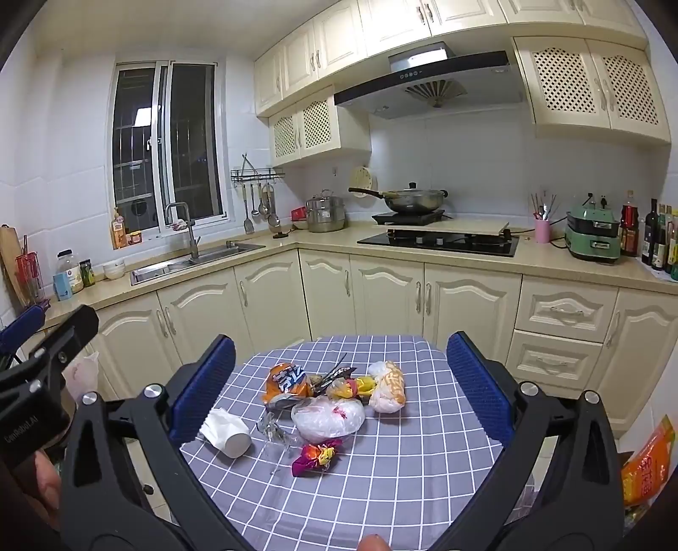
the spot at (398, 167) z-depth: 159.3 cm
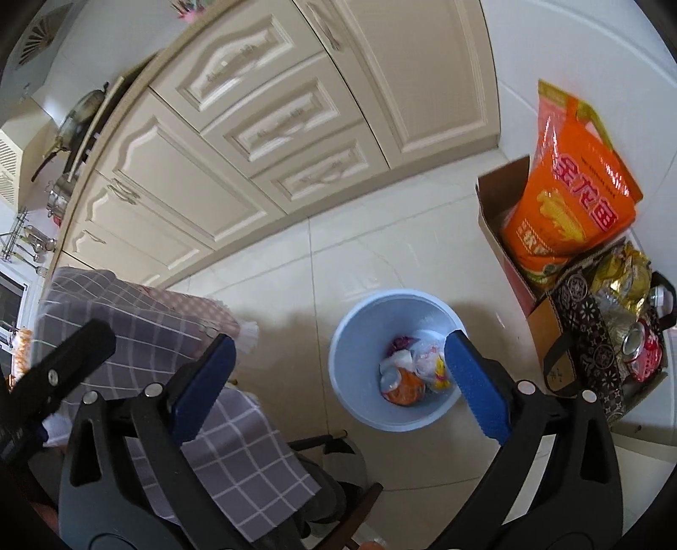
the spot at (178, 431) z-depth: 5.5 cm
